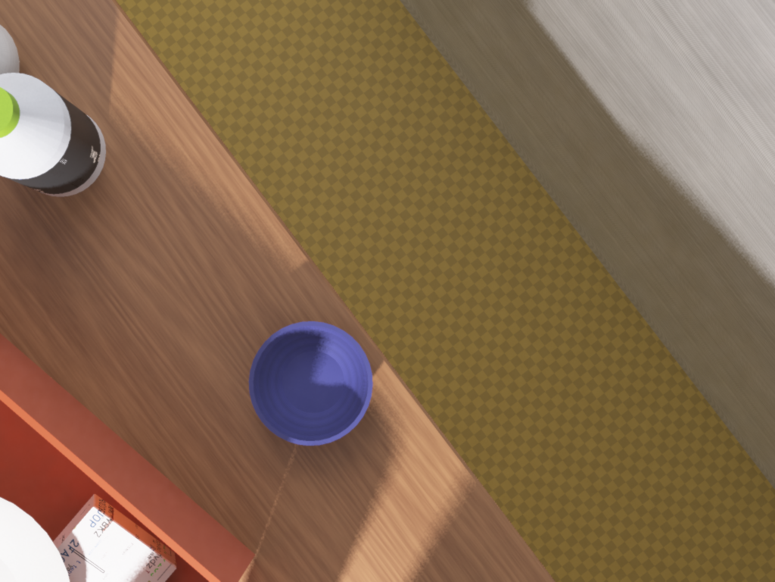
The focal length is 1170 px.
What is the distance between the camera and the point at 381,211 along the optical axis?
153.7 cm

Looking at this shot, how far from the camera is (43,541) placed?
0.751 m

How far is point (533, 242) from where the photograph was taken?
1535 mm

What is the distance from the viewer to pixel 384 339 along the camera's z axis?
1530mm

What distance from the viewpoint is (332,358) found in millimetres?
814

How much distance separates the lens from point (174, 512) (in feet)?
2.459

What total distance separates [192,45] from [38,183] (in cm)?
83.4

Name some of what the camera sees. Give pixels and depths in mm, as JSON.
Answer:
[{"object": "bowl", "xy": [310, 383], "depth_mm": 813}]

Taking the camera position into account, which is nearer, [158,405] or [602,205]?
[158,405]

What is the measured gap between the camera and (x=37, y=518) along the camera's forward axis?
810mm

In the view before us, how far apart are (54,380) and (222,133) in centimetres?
77.4

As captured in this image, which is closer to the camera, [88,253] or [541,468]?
[88,253]

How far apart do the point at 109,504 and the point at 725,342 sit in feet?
2.310

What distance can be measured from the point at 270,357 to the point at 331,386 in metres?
0.048

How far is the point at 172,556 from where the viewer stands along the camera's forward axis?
79.6cm

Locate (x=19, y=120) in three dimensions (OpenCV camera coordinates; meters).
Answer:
(-0.217, -0.100, 0.690)

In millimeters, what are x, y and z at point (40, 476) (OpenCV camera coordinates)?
(-240, 128, 812)

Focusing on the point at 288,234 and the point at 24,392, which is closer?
the point at 24,392
